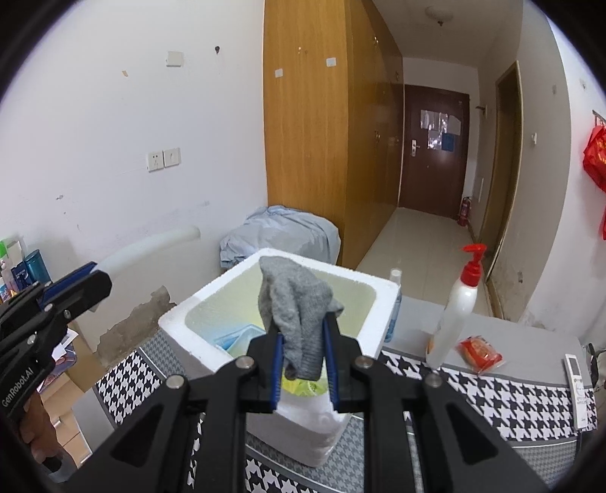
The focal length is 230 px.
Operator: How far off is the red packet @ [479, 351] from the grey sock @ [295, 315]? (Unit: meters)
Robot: Close to 0.37 meters.
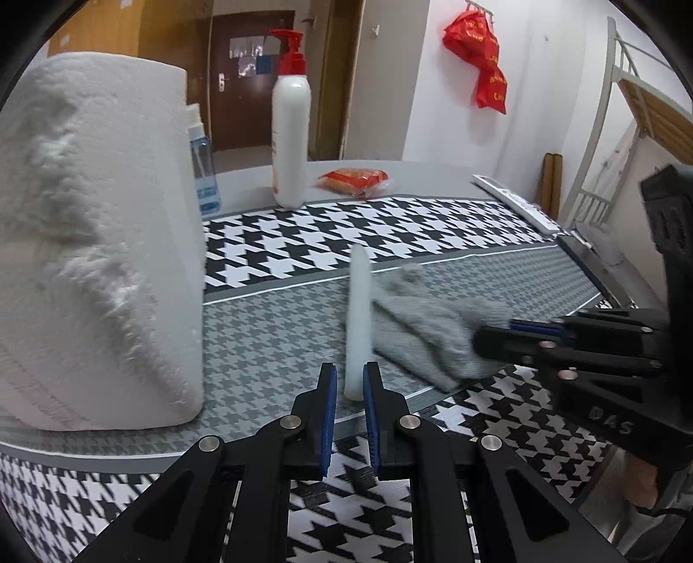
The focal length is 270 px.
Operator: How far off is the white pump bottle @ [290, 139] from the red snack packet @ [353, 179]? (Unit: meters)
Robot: Close to 0.10 meters.
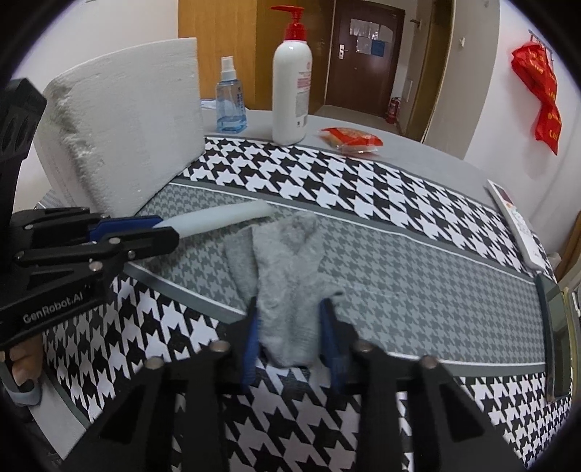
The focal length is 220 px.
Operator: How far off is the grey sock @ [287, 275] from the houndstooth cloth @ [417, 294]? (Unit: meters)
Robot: Close to 0.10 meters.
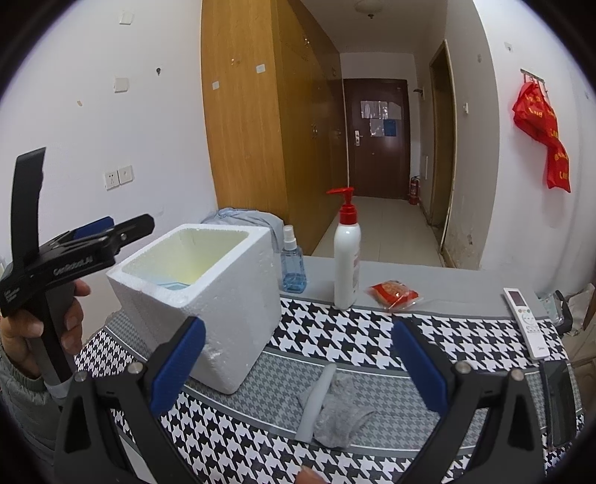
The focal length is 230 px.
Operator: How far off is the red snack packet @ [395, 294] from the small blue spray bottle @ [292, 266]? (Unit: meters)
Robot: Close to 0.19 meters.
